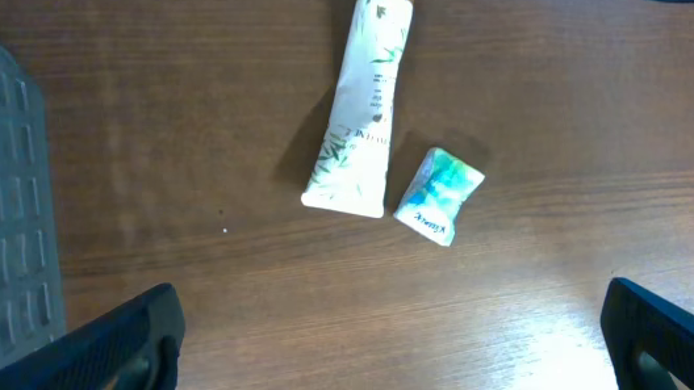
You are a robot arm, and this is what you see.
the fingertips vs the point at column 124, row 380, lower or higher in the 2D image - Higher.
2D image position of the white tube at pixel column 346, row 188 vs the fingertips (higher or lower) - Higher.
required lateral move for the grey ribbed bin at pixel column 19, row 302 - Left.
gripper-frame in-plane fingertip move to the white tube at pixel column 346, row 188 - 4 cm left and 11 cm down.
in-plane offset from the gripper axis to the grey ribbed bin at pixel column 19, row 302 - 23 cm left and 12 cm down.
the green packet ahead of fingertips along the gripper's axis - 25 cm.
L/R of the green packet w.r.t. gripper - Right.
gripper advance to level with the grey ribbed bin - 12 cm.
